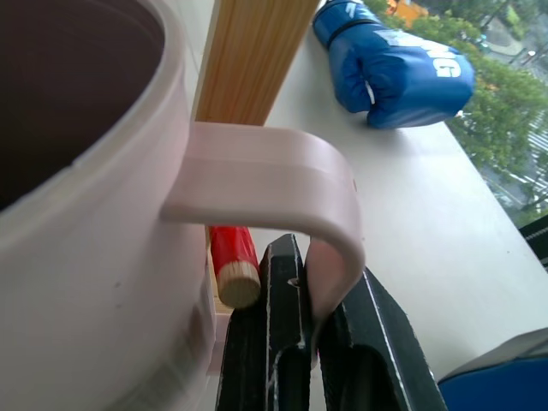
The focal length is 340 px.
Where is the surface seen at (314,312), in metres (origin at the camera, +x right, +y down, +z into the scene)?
(0.009, 0.021, 0.065)

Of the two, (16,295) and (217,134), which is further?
(217,134)

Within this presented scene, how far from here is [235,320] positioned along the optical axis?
0.218 feet

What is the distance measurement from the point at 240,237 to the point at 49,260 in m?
0.042

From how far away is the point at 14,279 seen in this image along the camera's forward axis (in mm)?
39

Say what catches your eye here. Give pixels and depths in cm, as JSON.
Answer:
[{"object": "red-tipped peg", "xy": [232, 265], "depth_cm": 7.2}]

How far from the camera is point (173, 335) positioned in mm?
72

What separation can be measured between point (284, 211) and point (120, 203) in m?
0.023

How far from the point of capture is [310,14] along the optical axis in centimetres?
9.3

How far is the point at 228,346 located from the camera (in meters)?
0.062

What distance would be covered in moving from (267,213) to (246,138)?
0.056 feet

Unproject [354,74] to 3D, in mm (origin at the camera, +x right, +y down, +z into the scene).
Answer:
(91, -140, 363)

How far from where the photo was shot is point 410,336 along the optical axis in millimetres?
60

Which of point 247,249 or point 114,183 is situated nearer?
point 114,183

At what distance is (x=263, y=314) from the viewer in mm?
66

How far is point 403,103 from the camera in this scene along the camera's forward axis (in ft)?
1.119

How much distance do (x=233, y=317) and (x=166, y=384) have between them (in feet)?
0.094

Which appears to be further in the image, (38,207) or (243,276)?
(243,276)
